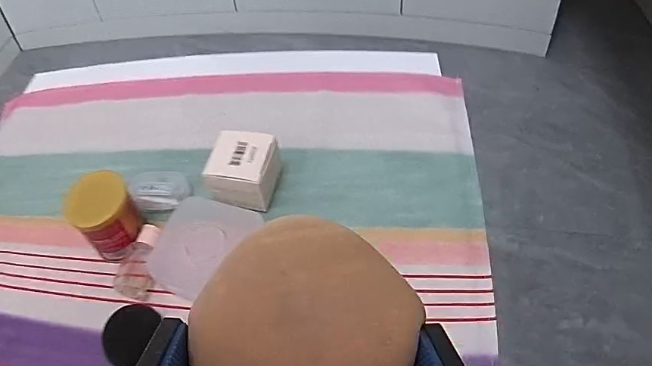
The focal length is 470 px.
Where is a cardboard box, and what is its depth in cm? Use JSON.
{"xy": [241, 172], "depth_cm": 37.0}
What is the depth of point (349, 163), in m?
0.421
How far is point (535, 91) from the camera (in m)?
1.081
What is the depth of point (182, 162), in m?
0.443
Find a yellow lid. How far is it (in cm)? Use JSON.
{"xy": [94, 200], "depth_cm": 34.9}
